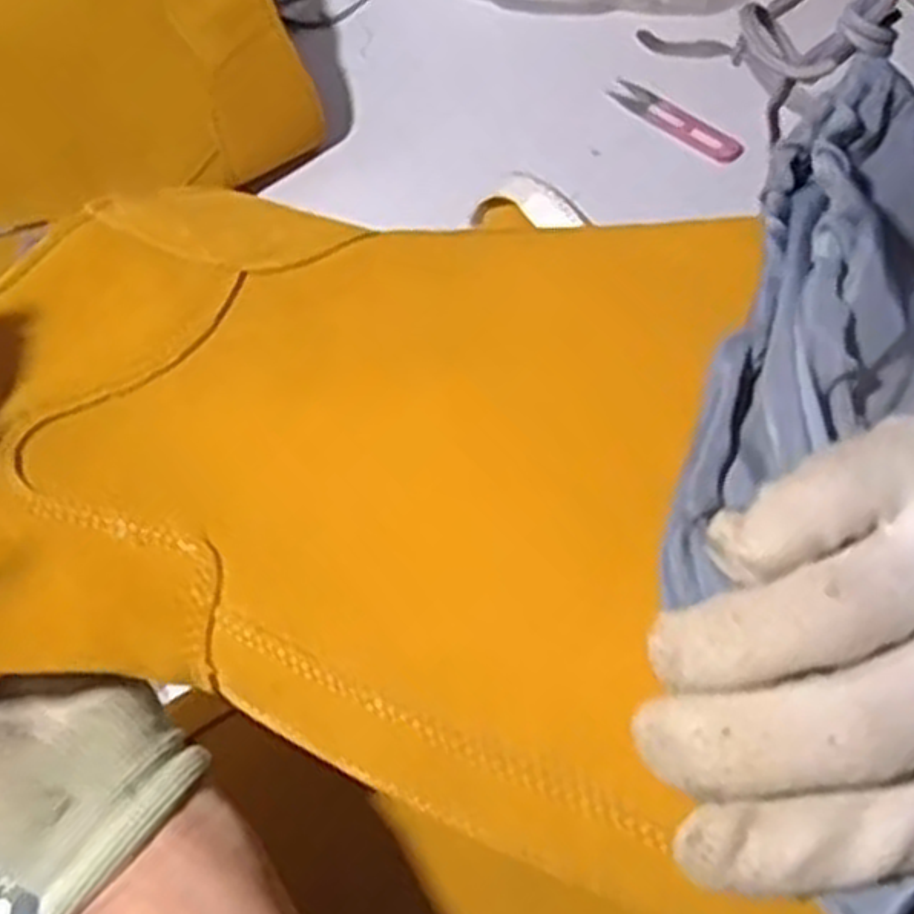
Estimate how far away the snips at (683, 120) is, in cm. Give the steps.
Edges: (612, 87), (739, 159)
Physical span ≈ 10.6 cm
Span in pixels = √((739 - 612)² + (159 - 87)²) = 146 px
Focal length ≈ 1140 px
Depth = focal length · physical span / span in pixels = 1140 · 10.6 / 146 = 82.8 cm
